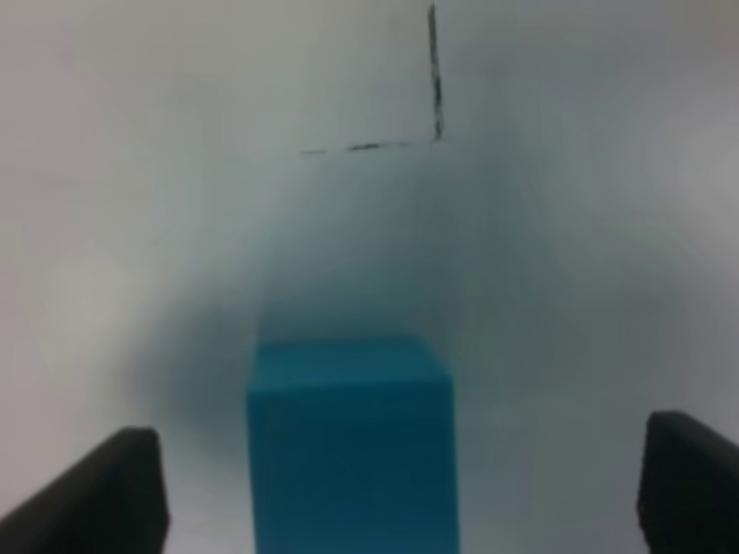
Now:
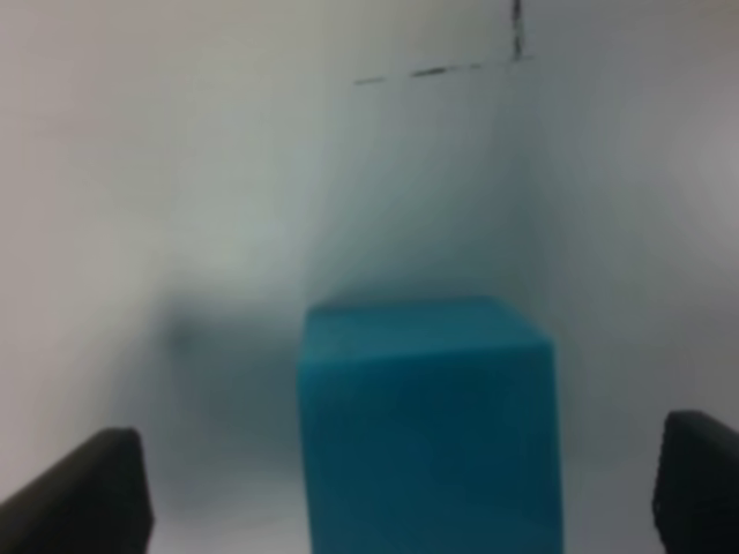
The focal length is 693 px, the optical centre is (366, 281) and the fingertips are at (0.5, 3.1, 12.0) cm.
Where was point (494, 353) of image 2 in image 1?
[409, 386]
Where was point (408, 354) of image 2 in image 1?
[339, 386]
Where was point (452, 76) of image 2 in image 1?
[383, 152]
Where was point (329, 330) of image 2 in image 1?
[274, 362]
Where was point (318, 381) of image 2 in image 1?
[263, 405]
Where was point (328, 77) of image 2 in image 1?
[279, 149]
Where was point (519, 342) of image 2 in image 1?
[425, 376]
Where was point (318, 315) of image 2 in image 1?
[265, 348]
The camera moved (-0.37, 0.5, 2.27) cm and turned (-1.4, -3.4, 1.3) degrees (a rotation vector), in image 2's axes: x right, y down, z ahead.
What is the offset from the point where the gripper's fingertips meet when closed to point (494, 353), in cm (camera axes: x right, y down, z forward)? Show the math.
In image 1: (409, 386)
Lens distortion: small
Without the rotation = (409, 386) rotated by (1.4, 3.4, -1.3) degrees = (452, 368)
Parallax in x = 452 - 494 = -42 px
Pixels from centre = 452 - 366 = 86 px
Depth = (focal length × move right - pixels from centre × move ahead) / parallax = (693 × (-0.37) - 86 × 2.27) / (-42) = (-256.41 - 195.22) / (-42) = -451.63 / (-42) = 10.8 cm
Right of the camera = (x - centre x) × depth / focal length = (494 - 366) × 10.8 / 693 = 2.0 cm
Down from the camera = (y - centre y) × depth / focal length = (353 - 281) × 10.8 / 693 = 1.1 cm
Offset = (right, down, depth) - fingertips = (2.0, 1.1, 10.8) - (0.5, 3.1, 12.0) = (1.5, -2.0, -1.2) cm
Would the fingertips close on that exact spot? no
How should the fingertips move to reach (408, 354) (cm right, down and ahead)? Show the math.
In image 1: (339, 386)
Lens distortion: small
Without the rotation = (339, 386) rotated by (1.4, 3.4, -1.3) degrees = (382, 369)
Parallax in x = 382 - 408 = -26 px
Pixels from centre = 382 - 366 = 16 px
Depth = (focal length × move right - pixels from centre × move ahead) / parallax = (693 × (-0.37) - 16 × 2.27) / (-26) = (-256.41 - 36.32) / (-26) = -292.73 / (-26) = 11.3 cm
Right of the camera = (x - centre x) × depth / focal length = (408 - 366) × 11.3 / 693 = 0.7 cm
Down from the camera = (y - centre y) × depth / focal length = (354 - 281) × 11.3 / 693 = 1.2 cm
Offset = (right, down, depth) - fingertips = (0.7, 1.2, 11.3) - (0.5, 3.1, 12.0) = (0.2, -1.9, -0.7) cm
Would the fingertips close on that exact spot? no
